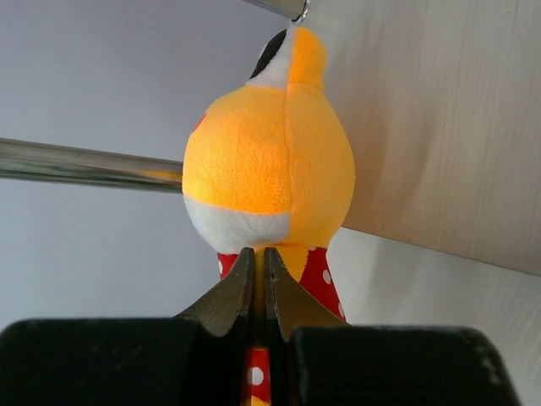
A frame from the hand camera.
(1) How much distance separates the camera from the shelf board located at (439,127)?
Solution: Roughly 15.3 cm.
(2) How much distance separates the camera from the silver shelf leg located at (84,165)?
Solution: Roughly 21.4 cm.
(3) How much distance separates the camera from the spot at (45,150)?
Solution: Roughly 20.3 cm.
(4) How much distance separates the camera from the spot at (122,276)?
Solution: Roughly 42.1 cm.
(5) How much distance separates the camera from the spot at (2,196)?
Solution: Roughly 33.4 cm.
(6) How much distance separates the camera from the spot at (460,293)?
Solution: Roughly 20.4 cm.
